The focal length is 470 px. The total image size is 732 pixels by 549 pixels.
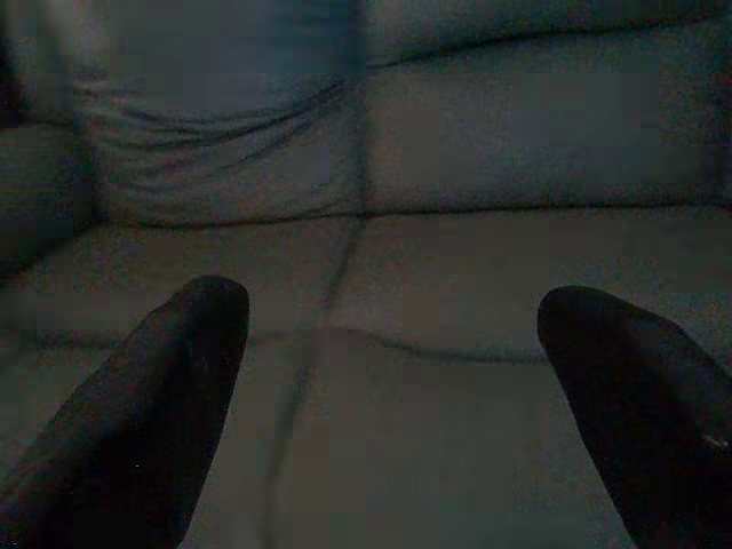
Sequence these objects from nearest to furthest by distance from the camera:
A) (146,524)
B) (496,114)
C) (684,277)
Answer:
(146,524)
(684,277)
(496,114)

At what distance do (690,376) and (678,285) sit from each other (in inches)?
22.42

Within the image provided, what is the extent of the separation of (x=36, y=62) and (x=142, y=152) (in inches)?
10.75

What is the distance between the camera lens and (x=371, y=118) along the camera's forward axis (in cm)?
77.9

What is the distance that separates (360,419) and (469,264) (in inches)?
10.68

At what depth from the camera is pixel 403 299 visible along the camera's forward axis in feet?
1.908

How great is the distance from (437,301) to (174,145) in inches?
21.54

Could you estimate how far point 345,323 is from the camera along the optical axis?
0.565 metres

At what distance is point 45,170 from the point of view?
0.842 metres

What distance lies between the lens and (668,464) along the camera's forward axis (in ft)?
0.206

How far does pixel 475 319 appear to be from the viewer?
0.537 meters

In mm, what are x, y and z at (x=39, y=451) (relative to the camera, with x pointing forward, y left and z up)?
(54, 39, -21)

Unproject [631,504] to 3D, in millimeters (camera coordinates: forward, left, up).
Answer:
(71, -40, -35)

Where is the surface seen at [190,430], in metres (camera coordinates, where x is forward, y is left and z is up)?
(0.070, 0.027, -0.024)

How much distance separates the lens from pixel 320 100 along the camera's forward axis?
77.6 centimetres

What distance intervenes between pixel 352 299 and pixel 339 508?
269 millimetres

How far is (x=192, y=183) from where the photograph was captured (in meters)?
0.820

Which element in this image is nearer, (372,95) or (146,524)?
(146,524)

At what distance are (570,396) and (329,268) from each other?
1.907 ft

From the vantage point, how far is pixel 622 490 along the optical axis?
0.073 m

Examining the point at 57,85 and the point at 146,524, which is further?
the point at 57,85

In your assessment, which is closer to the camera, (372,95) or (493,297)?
(493,297)

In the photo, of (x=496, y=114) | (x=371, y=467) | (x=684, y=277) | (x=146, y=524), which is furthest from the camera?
(x=496, y=114)
